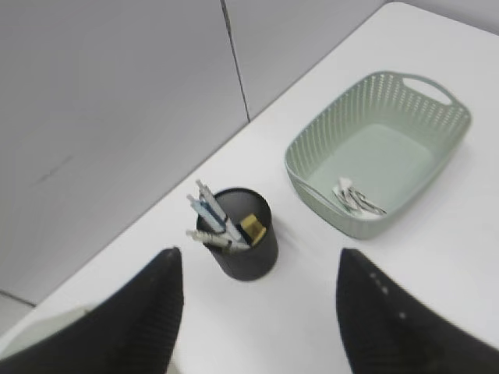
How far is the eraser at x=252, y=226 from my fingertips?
30.8 cm
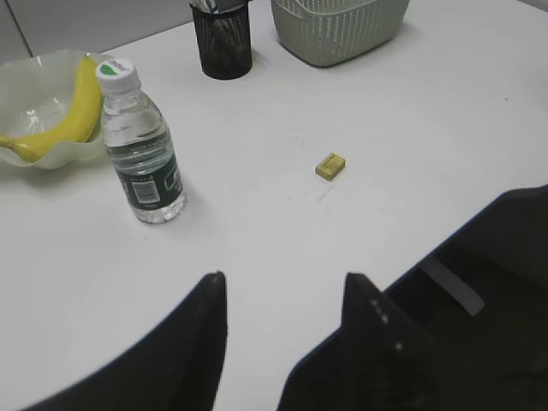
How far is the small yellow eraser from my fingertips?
37.8 cm
